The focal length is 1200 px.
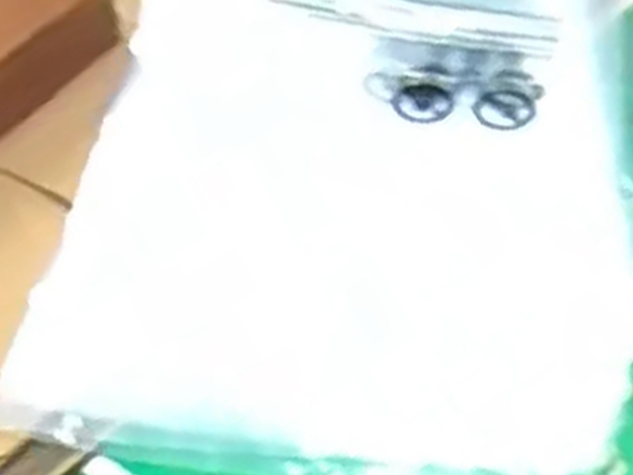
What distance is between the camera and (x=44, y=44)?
634mm

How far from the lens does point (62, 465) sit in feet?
1.671

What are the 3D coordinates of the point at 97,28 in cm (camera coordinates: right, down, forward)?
(-12.1, -11.6, 67.2)

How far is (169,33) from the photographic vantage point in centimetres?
69.8

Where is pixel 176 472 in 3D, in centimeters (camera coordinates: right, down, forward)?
(-5.7, 9.7, 50.3)

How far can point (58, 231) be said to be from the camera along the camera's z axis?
2.021ft

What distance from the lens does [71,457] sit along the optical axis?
51.1 cm

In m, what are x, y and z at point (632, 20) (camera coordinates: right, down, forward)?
(0.189, -0.130, 0.707)

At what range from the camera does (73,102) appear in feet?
2.246

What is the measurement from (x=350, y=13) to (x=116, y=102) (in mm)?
146

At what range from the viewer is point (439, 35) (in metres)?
0.682

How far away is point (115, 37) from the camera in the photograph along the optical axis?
2.274 feet

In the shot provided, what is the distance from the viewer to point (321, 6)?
2.332ft
